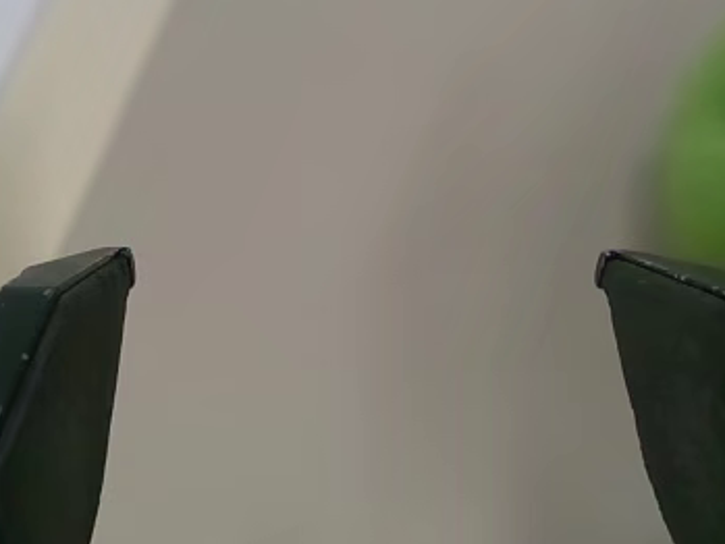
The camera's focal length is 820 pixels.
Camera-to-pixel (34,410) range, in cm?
6.6
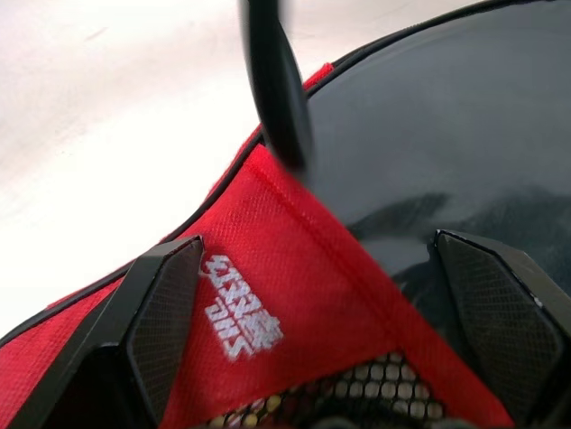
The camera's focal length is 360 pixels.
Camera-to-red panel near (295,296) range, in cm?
9.5
